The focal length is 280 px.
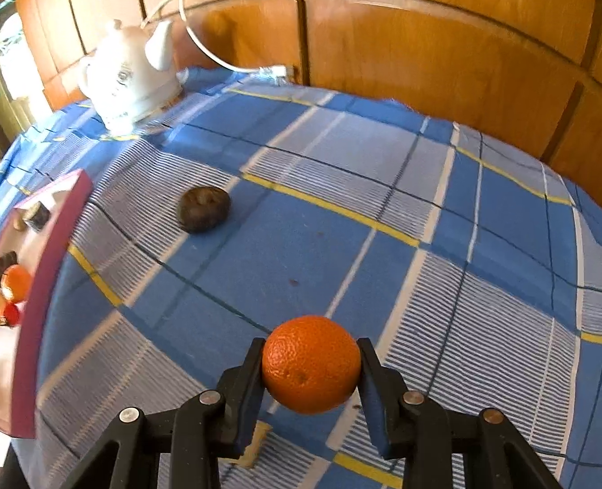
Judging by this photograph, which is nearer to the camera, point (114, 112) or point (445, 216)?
point (445, 216)

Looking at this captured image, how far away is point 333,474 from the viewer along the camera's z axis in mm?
108

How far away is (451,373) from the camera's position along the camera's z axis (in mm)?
137

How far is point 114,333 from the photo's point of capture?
16.0cm

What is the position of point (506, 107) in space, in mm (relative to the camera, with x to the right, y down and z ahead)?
(266, -191, 254)

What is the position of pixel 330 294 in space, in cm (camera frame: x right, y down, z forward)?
(1.9, 3.2, 17.5)

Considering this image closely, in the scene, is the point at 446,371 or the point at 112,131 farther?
the point at 112,131

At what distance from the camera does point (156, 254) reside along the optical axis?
0.201m

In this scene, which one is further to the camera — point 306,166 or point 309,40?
point 309,40

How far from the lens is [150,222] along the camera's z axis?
8.74 inches

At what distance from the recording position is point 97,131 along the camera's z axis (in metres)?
0.384

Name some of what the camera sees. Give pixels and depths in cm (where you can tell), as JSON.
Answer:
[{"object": "small pale chunk", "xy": [253, 449]}, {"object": "tray", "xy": [32, 317]}, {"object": "dark fruit", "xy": [203, 209], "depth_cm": 19.9}]

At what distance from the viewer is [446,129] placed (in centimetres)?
28.5

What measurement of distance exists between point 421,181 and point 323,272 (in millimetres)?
131

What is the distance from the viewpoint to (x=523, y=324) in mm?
148

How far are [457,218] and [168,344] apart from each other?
0.240 meters

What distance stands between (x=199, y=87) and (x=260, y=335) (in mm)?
452

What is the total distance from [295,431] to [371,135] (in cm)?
28.0
